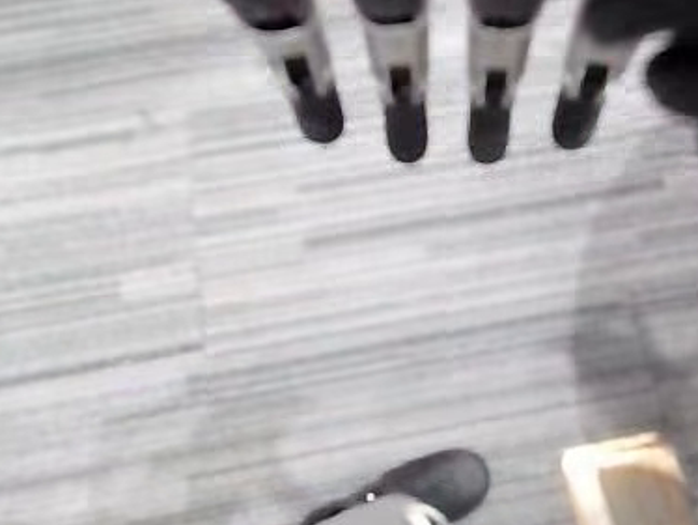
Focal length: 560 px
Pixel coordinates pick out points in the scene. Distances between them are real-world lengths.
how far apart the spot at pixel (318, 232) and the spot at pixel (501, 62)
Answer in a sentence.
Answer:
My estimate is 45.3 cm.
Q: distance between the spot at pixel (372, 466) and the spot at pixel (596, 156)? Tell me briefly.
Answer:
About 37.7 cm apart.
Say the depth of the spot at pixel (596, 156). Tell me briefly.
Answer:
About 55.3 cm from the camera.
The spot at pixel (501, 62) or the spot at pixel (168, 307), which one's closer? Tell me briefly.
Answer:
Closer: the spot at pixel (501, 62)
The spot at pixel (318, 232) nearer to the lens than the spot at pixel (372, 466)?
Answer:
No
The spot at pixel (564, 357) and the spot at pixel (264, 225): which is further from the camera? Answer in a sentence.
Answer:
It's the spot at pixel (264, 225).
